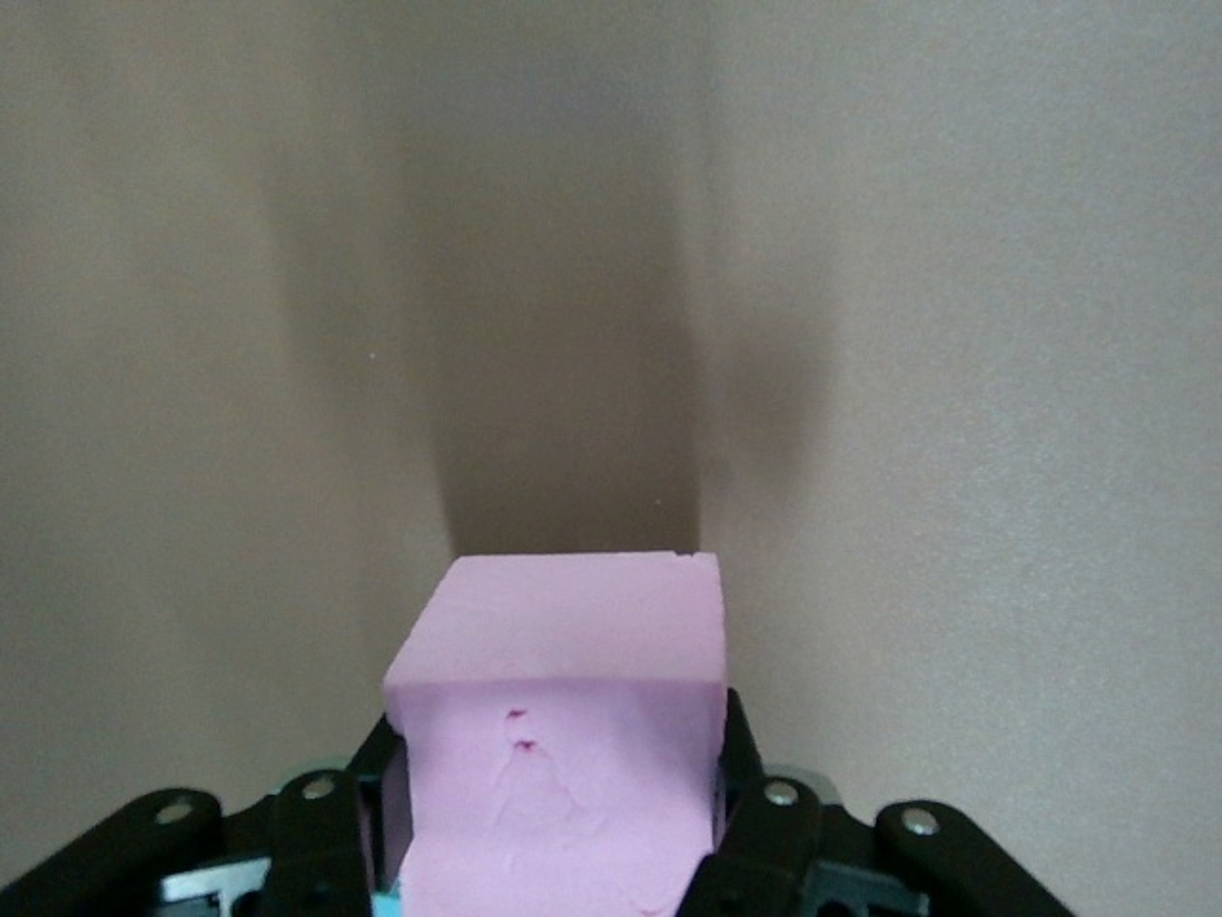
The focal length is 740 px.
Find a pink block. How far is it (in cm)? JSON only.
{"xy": [554, 688], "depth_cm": 12.7}
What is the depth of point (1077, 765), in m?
0.193
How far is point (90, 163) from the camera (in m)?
0.218
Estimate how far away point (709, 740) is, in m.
0.127
